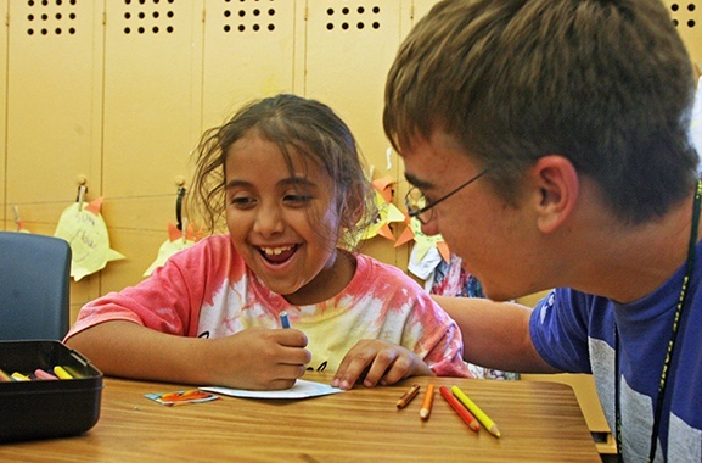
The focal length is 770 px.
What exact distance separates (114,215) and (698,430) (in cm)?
218

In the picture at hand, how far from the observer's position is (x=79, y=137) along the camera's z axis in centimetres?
263

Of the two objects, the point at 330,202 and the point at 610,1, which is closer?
the point at 610,1

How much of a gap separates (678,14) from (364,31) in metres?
0.98

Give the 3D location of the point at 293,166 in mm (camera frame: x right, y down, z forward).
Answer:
(-92, -105, 1249)

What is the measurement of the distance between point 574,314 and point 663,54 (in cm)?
45

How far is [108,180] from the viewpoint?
261 cm

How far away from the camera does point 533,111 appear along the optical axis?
28.1 inches

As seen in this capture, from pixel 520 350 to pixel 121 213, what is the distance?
5.70 ft

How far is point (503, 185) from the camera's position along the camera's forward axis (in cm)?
76

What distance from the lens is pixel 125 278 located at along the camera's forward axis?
258 cm

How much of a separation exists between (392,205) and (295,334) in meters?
1.50

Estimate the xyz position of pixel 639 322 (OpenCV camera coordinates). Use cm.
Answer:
(31, 10, 83)

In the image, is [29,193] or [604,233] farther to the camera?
[29,193]

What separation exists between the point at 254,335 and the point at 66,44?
2.01m

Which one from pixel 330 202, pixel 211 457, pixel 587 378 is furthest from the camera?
pixel 587 378

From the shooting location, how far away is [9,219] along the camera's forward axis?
8.75 feet

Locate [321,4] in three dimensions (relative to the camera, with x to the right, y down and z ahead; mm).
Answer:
(-95, -738, 2513)

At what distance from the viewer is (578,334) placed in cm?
109

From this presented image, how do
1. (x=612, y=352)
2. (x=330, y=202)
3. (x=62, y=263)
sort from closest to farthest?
1. (x=612, y=352)
2. (x=330, y=202)
3. (x=62, y=263)

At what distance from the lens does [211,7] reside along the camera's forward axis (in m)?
2.57

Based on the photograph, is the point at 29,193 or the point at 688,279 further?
the point at 29,193

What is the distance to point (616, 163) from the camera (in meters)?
0.73
